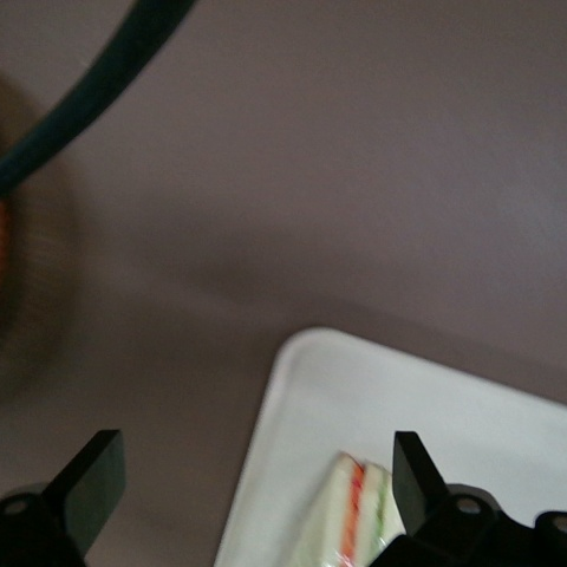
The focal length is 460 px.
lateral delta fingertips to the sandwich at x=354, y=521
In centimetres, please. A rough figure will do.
right: 5 centimetres
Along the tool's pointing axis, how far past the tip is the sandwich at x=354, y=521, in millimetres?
134 millimetres
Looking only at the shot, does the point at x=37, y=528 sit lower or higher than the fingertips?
lower
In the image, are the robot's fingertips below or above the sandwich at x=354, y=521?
above
